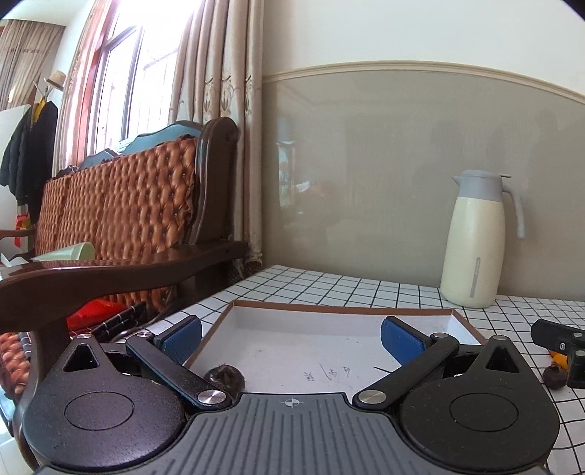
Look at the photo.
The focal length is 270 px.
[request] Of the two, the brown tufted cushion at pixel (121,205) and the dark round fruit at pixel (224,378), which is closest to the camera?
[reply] dark round fruit
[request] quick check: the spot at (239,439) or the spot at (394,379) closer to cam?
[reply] spot at (239,439)
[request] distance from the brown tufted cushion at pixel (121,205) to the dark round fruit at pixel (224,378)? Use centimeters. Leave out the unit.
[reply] 75.1
